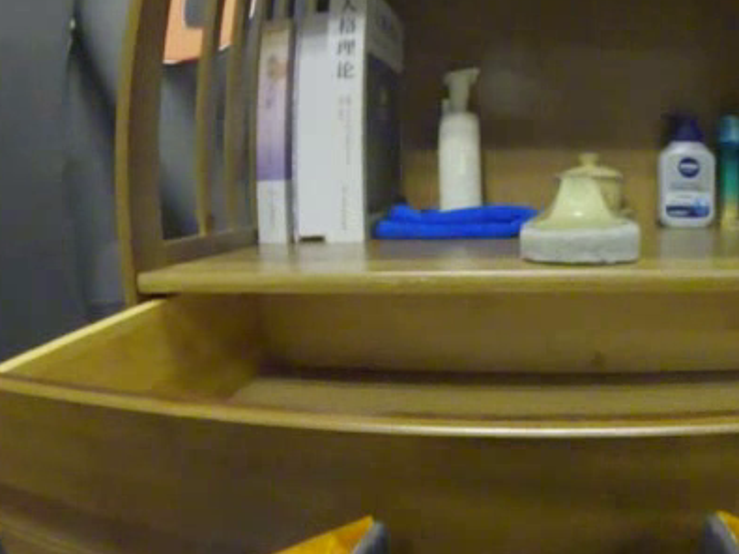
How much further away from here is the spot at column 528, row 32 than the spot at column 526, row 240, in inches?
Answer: about 10.1 inches
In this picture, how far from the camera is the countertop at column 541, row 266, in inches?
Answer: about 13.3 inches
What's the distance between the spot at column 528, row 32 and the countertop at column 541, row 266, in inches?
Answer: about 16.4 inches
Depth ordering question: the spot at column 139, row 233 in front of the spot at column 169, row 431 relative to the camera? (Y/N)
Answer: N
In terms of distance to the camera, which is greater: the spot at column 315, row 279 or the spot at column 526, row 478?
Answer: the spot at column 315, row 279
